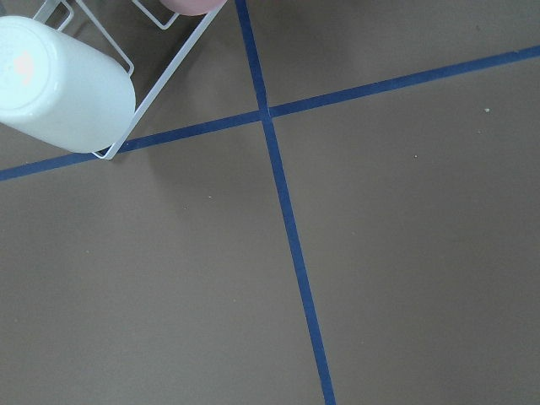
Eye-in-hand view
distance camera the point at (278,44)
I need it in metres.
0.358 metres.
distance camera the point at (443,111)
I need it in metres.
0.355 metres.
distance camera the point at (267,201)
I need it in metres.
0.361 metres.
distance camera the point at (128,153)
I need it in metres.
0.364 metres.
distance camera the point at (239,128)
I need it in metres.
0.361 metres.
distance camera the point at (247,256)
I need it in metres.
0.363 metres.
